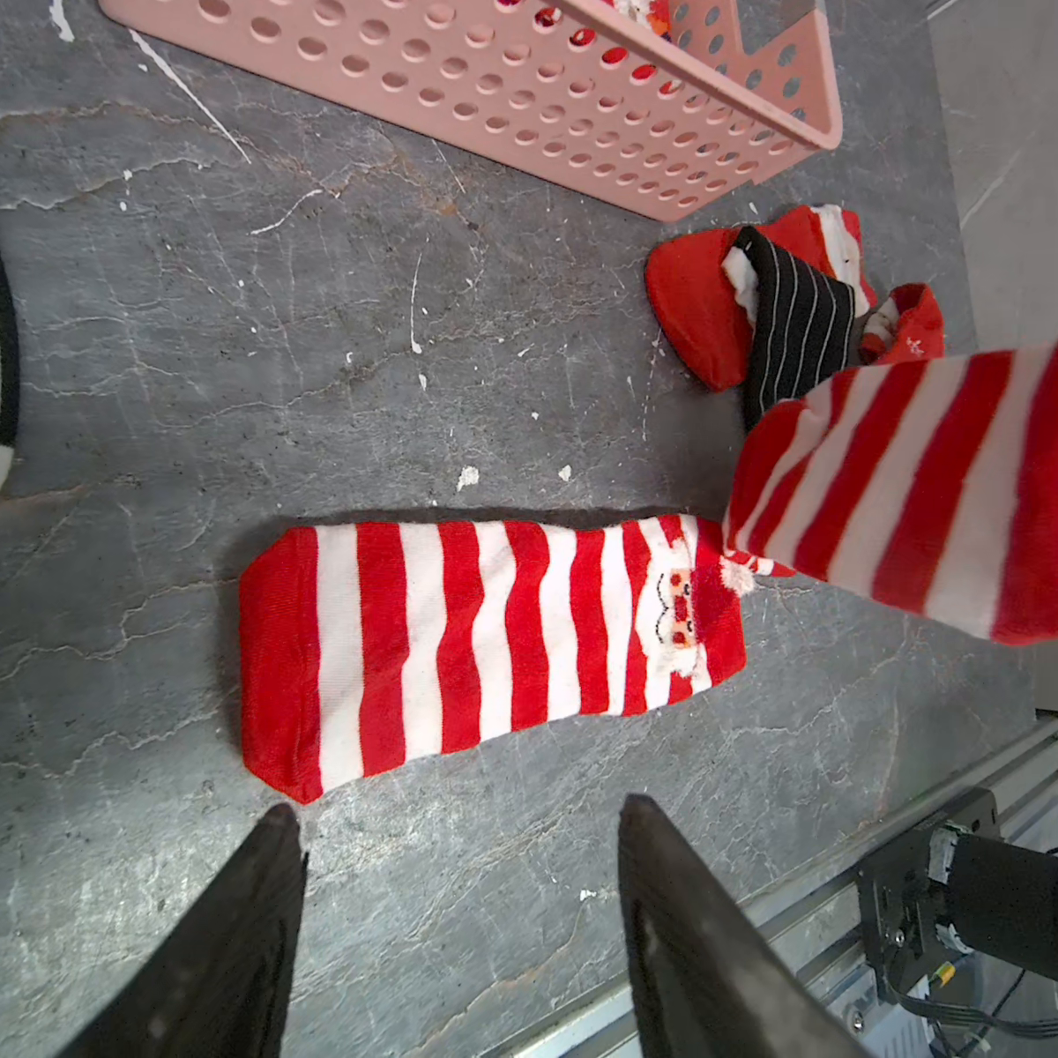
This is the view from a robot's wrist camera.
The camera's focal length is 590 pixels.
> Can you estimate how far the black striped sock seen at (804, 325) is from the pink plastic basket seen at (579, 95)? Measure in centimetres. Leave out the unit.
20.6
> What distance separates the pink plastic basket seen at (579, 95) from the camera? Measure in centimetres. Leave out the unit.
21.8
